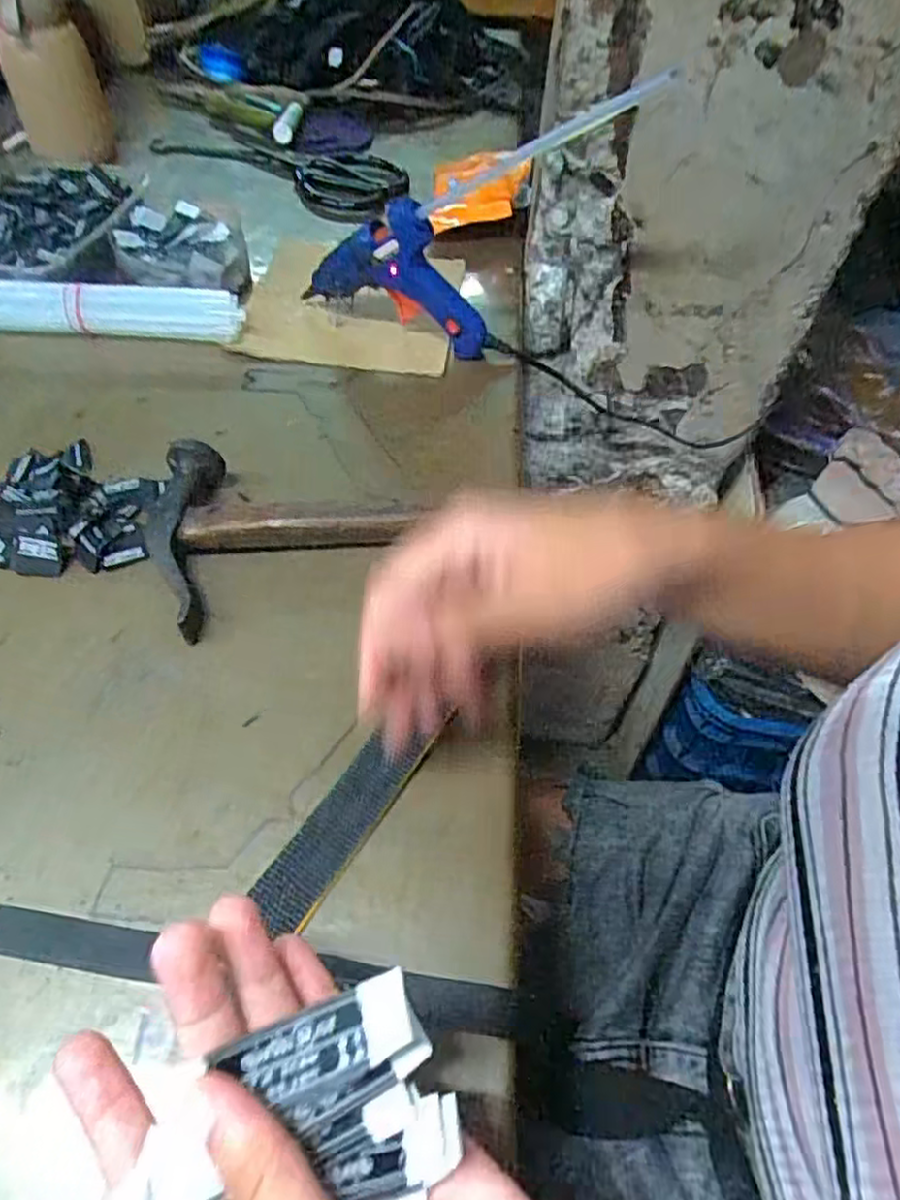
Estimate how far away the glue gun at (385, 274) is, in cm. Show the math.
Edges: (312, 273), (488, 343)
Actual size: about 13.2 cm
Size in pixels = sqrt((488 - 312)^2 + (343 - 273)^2) = 189 px
Focal length: about 690 px
Distance = focal length * actual size / size in pixels = 690 * 13.2 / 189 = 48.2 cm
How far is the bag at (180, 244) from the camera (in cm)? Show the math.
Edges: (110, 235), (249, 256)
Actual size: about 10.8 cm
Size in pixels = sqrt((249 - 110)^2 + (256 - 235)^2) = 141 px
Distance = focal length * actual size / size in pixels = 690 * 10.8 / 141 = 52.9 cm
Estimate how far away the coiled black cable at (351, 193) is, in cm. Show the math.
Edges: (294, 188), (410, 188)
Actual size: about 10.9 cm
Size in pixels = 410 - 294 = 116 px
Distance = focal length * actual size / size in pixels = 690 * 10.9 / 116 = 64.8 cm
